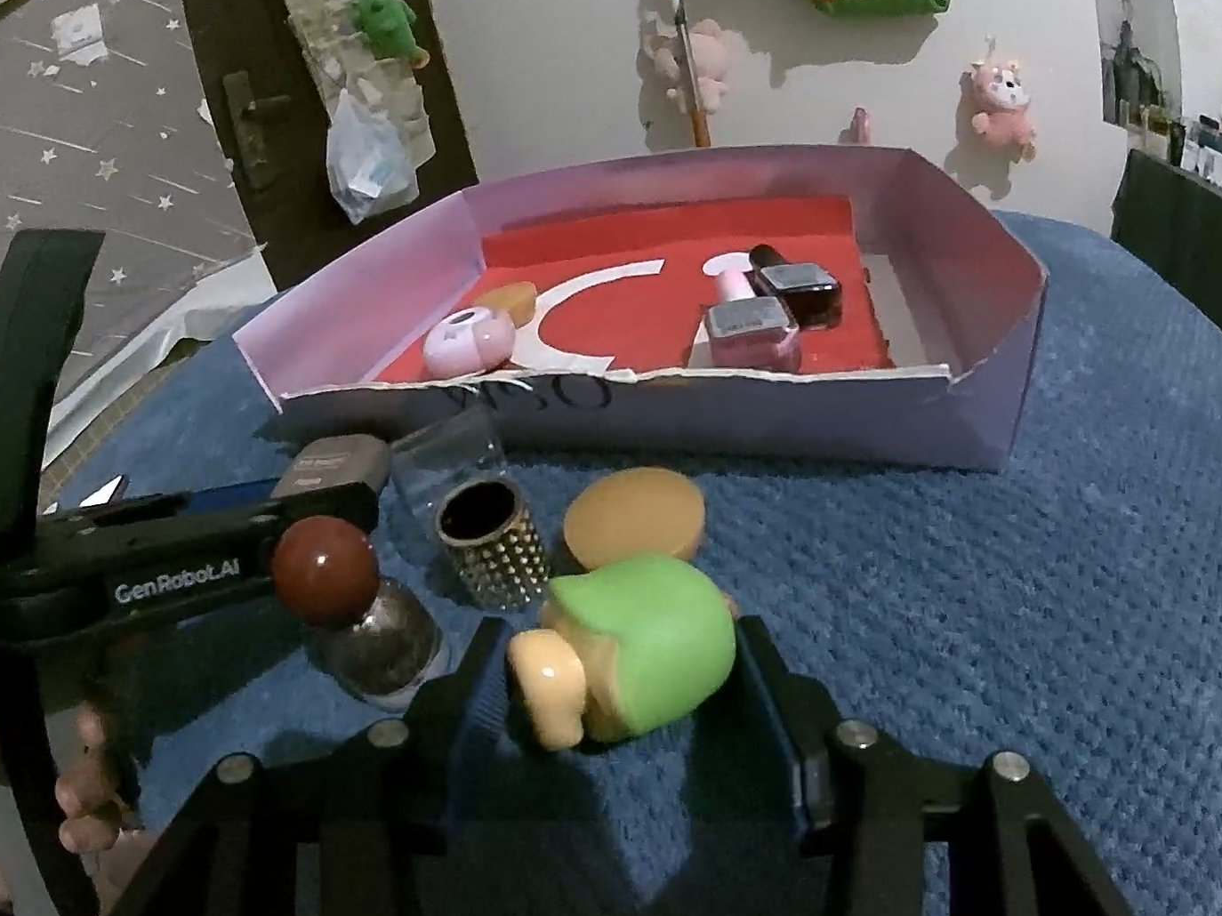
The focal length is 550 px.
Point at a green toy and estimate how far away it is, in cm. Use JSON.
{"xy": [635, 643], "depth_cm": 9.8}
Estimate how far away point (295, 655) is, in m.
0.149
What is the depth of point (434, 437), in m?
0.157
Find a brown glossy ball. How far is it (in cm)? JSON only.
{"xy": [324, 563], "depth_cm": 10.3}
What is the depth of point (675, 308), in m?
0.269
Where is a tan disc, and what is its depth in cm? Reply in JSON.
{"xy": [625, 514], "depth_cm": 14.3}
